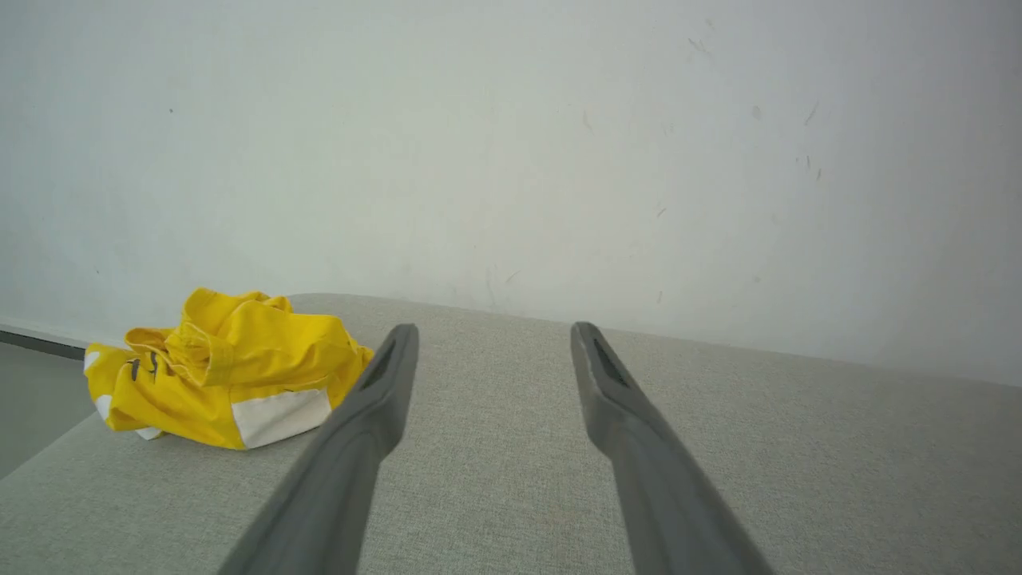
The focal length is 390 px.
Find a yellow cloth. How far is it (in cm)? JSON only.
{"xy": [232, 380], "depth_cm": 24.2}
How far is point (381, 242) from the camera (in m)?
0.639
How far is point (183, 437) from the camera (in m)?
0.284
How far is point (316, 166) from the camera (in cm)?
60.3
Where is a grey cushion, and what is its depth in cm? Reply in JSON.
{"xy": [860, 458], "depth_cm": 29.1}
